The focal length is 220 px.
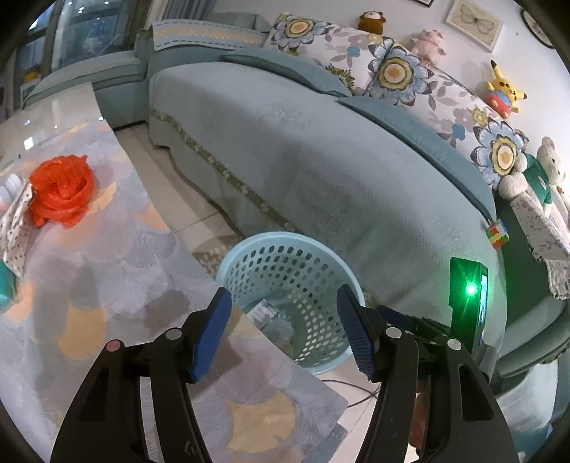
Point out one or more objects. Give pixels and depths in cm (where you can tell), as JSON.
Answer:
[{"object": "teal sofa", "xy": [321, 160], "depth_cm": 40.1}, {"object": "pale blue perforated basket", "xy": [285, 238], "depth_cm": 43.2}, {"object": "spotted wrapper", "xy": [16, 221]}, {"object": "bottle", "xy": [264, 313], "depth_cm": 48.9}, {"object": "green light", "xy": [471, 289]}, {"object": "crumpled red plastic bag", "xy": [61, 189]}]

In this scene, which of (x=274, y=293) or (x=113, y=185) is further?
(x=274, y=293)

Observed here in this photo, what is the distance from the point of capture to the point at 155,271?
0.15 metres

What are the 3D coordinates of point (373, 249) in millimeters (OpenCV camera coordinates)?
(175, 25, 413)

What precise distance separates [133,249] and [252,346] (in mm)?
129

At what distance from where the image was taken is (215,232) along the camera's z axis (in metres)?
0.69

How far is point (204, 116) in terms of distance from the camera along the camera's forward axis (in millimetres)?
548

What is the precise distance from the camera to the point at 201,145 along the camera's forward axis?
24.08 inches

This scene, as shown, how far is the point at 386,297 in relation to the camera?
1.434 ft

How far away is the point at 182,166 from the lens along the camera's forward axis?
2.458 ft

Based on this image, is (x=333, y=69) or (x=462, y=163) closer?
(x=462, y=163)

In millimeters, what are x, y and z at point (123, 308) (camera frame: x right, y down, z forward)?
(-120, 54, 124)

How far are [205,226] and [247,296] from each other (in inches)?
11.98

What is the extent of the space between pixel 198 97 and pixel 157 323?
64.7cm

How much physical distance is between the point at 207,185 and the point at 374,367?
2.377ft

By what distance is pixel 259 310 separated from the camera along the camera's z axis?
1.605 ft

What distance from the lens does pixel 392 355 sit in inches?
2.46

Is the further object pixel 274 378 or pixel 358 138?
pixel 358 138
